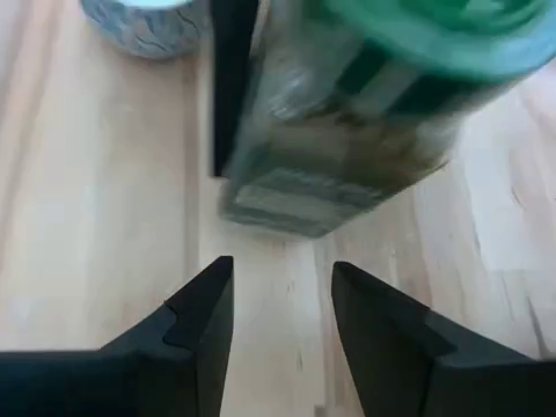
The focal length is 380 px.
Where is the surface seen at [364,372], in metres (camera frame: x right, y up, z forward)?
(0.019, -0.037, 0.085)

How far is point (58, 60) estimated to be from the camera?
16.0cm

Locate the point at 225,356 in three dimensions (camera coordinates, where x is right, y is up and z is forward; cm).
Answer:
(-1.2, -3.4, 8.6)

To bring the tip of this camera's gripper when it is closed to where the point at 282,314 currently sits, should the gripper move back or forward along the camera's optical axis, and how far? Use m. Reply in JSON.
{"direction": "forward", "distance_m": 0.044}

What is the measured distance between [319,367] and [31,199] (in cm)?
13.4

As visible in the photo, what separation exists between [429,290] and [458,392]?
12.5 centimetres

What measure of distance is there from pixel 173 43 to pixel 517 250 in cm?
18.5

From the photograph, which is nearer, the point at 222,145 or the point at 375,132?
the point at 375,132

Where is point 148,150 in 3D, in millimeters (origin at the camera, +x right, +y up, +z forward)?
(-56, 25, 159)

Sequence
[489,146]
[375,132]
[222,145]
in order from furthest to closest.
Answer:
[489,146] > [222,145] > [375,132]

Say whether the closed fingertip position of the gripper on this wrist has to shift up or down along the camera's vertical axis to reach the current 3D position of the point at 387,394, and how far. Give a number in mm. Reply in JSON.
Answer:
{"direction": "down", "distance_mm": 17}

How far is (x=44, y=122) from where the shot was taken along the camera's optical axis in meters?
0.151

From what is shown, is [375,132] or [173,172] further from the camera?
[173,172]

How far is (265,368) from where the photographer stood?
0.482ft

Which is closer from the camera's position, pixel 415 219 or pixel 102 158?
pixel 102 158

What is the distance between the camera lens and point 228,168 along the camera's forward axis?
0.115m

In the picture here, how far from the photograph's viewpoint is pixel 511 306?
0.587 ft

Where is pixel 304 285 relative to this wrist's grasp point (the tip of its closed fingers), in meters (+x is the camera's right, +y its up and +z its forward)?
(0.008, -0.013, 0.050)

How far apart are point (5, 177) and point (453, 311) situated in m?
0.199

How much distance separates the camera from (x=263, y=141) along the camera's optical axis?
0.276 ft

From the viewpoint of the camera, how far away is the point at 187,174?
160mm

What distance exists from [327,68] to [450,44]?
0.058 ft

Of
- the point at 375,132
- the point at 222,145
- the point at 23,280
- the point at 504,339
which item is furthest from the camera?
the point at 504,339

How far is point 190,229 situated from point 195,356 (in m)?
0.101

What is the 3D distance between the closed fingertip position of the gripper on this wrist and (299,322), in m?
0.053

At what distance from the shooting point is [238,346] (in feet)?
0.481

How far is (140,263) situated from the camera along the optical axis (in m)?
0.146
